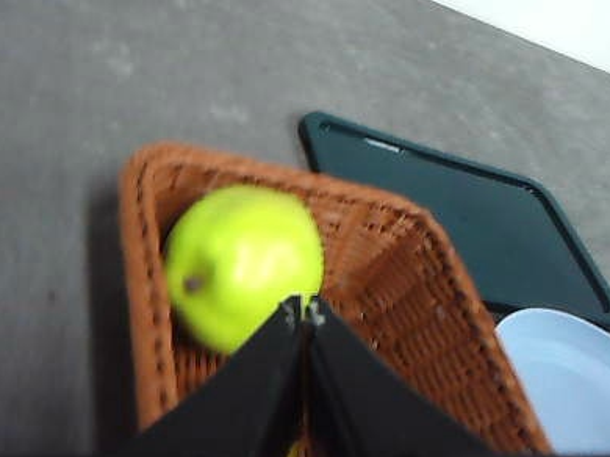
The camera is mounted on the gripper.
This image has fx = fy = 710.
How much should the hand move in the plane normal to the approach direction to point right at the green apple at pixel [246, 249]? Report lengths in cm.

left: 2.4 cm; down: 6.0 cm

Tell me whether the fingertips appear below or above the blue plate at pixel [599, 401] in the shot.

above

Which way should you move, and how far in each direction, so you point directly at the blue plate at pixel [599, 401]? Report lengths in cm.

right: 19.8 cm; down: 23.8 cm

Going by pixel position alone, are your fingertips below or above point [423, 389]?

above

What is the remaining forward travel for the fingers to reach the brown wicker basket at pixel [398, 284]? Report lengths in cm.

24.6 cm

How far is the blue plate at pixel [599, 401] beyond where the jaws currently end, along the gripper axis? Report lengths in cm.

28.1 cm

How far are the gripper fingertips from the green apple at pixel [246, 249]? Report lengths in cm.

16.4 cm

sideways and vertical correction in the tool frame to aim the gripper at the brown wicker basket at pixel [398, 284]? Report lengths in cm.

right: 5.4 cm; down: 12.9 cm

